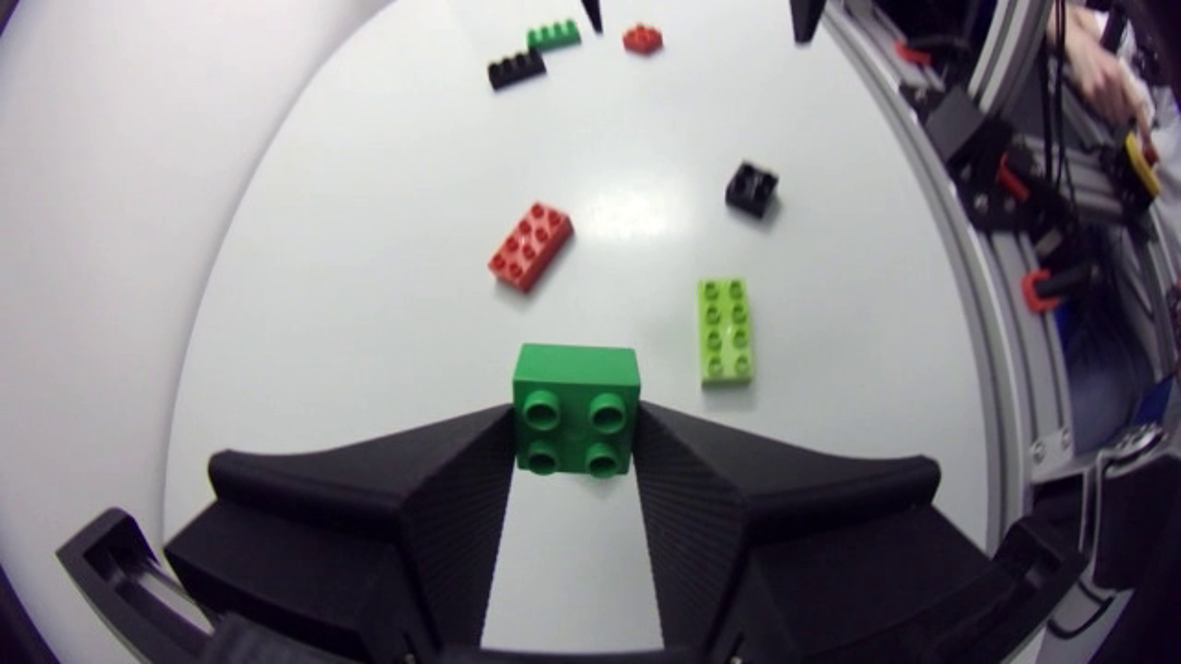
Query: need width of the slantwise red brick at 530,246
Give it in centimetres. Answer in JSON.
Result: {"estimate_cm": 3.9}
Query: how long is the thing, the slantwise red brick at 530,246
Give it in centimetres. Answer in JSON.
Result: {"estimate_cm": 6.6}
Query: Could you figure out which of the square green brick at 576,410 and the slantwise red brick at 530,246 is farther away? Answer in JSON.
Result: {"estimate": "slantwise red brick"}
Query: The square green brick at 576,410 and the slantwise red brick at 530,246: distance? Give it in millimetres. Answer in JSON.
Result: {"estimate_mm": 204}
